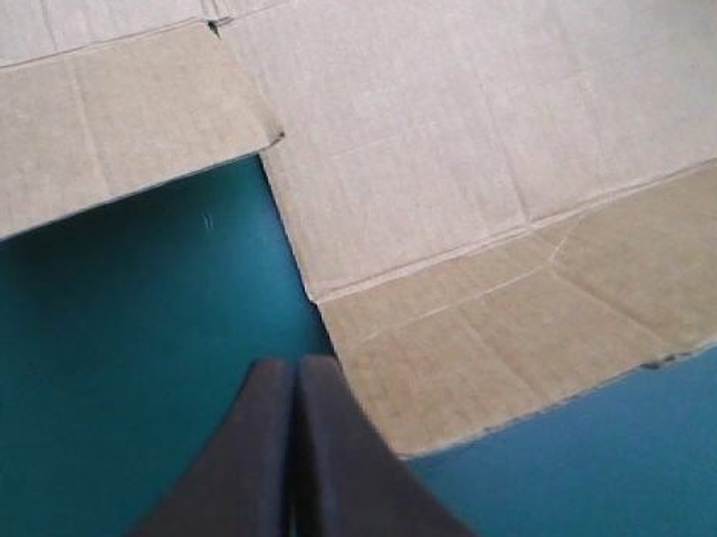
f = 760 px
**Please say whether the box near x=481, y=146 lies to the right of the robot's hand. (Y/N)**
Y

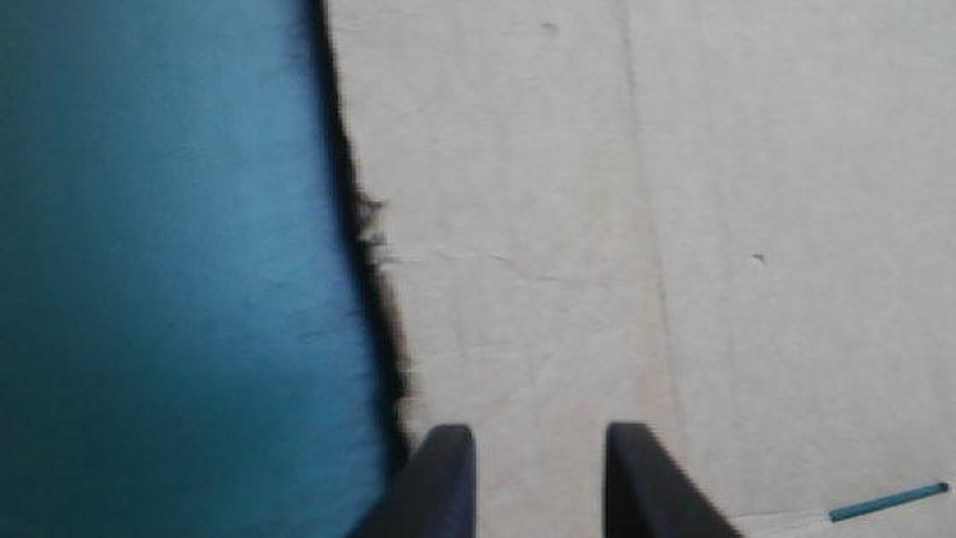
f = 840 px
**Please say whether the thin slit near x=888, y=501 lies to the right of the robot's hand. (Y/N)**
Y

